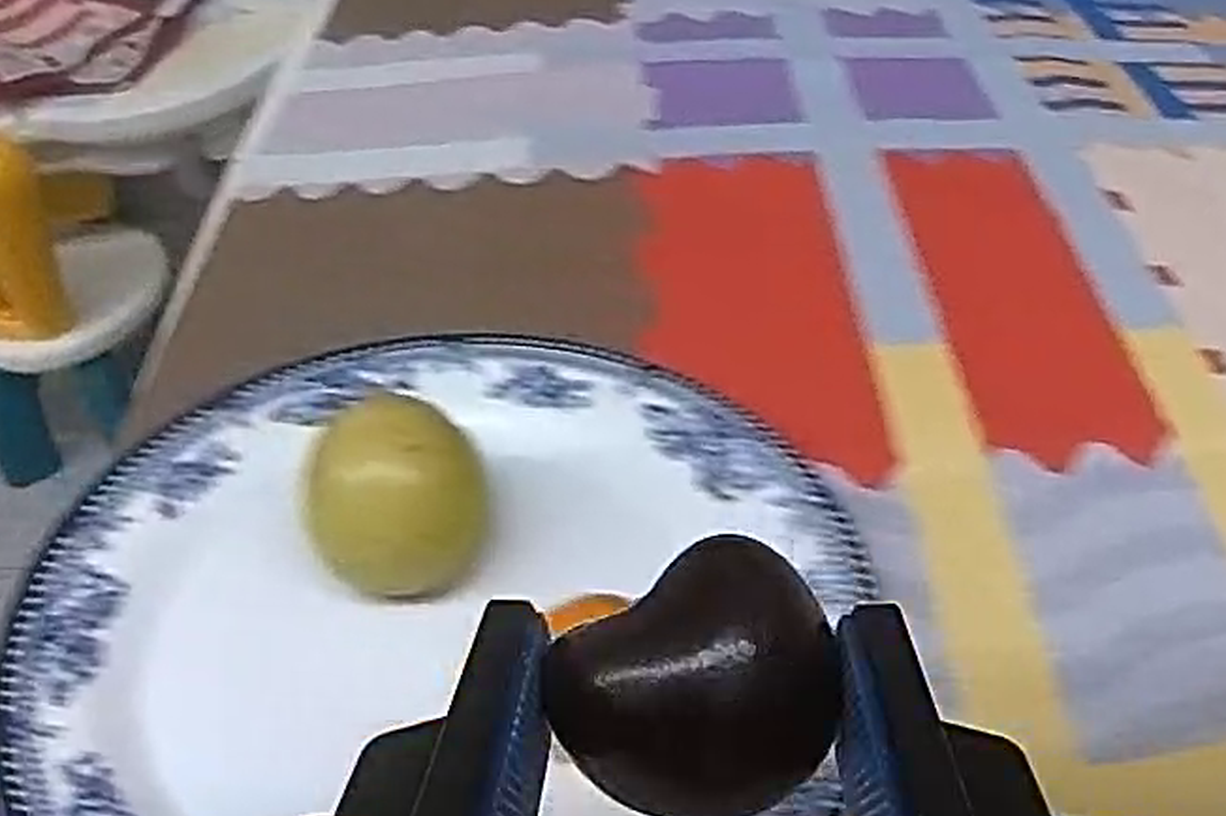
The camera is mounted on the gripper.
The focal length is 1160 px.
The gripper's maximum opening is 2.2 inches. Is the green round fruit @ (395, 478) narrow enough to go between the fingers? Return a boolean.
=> true
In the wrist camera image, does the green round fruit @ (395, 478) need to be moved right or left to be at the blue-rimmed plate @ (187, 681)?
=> left
